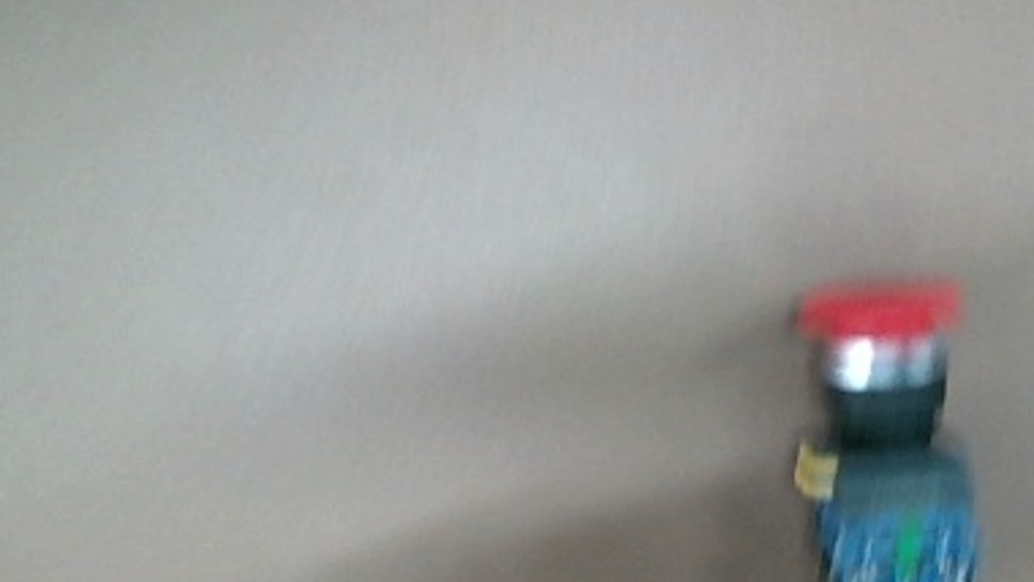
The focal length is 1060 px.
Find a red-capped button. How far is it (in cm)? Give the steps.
Pixel: (882, 311)
Endpoints: (800, 313), (958, 308)
Apparent size = √((958 − 800)² + (313 − 308)²) = 158 px
True size ≈ 4.1 cm
Depth = focal length × true size / apparent size = 1060 × 4.1 / 158 = 27.5 cm
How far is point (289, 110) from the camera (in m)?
0.261
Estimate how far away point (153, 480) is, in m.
0.261
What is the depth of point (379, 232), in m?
0.263
